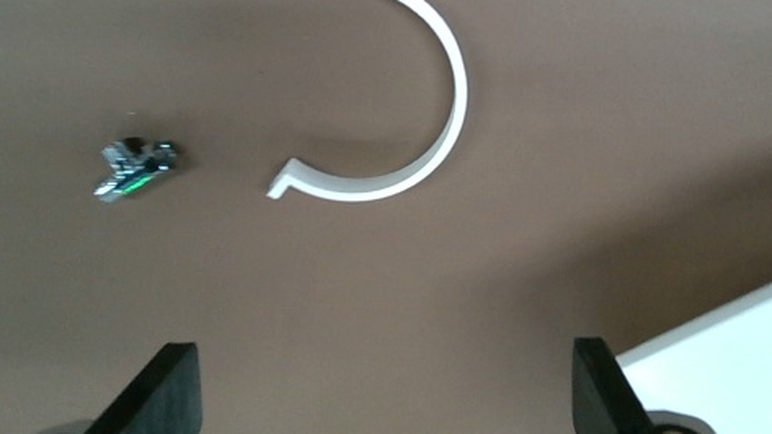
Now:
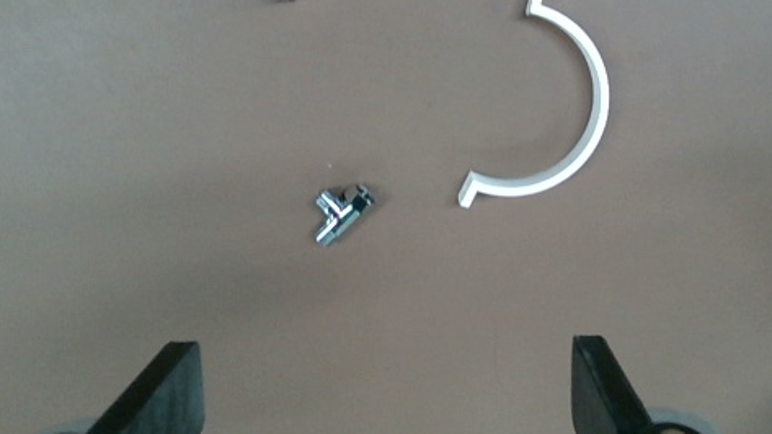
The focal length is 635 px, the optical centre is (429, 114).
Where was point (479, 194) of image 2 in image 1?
[291, 189]
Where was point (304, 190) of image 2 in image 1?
[96, 133]
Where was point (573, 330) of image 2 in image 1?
[372, 349]
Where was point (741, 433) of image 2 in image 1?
out of view
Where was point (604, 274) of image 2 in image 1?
[419, 301]
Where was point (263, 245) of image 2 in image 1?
[37, 184]
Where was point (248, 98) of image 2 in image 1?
[42, 13]
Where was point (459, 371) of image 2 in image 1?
[239, 362]
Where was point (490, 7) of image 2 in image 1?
out of view
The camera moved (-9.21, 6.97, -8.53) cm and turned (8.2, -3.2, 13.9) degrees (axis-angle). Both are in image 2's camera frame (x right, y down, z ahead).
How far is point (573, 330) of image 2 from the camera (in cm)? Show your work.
Match in image 1: (372, 349)
Lens distortion: small
Without the rotation = (372, 349) rotated by (-8.2, 3.2, -13.9) degrees = (478, 461)
Shift in y = 461 - 330 = 131 px
Pixels from centre = 461 - 114 = 347 px
Depth = (focal length * move down - pixels from centre * move ahead) / shift = (635 * 6.97 - 347 * (-8.53)) / 131 = (4425.95 - (-2959.91)) / 131 = 7385.86 / 131 = 56.4 cm
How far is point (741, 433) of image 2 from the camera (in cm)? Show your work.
Match in image 1: out of view, so can't triangulate
Depth by eye: about 58.1 cm
